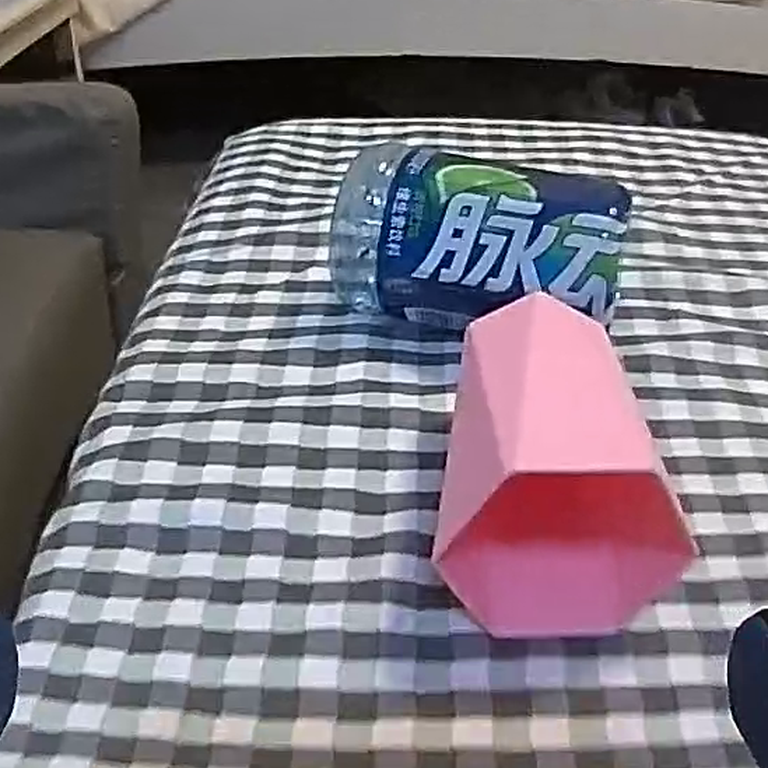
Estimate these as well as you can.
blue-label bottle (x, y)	x=486, y=239
